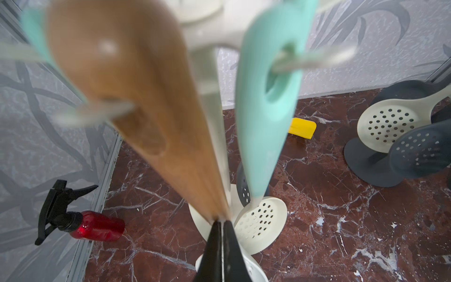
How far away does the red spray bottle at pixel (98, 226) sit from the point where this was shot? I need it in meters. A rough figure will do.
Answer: 0.32 metres
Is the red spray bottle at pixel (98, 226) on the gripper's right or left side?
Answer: left
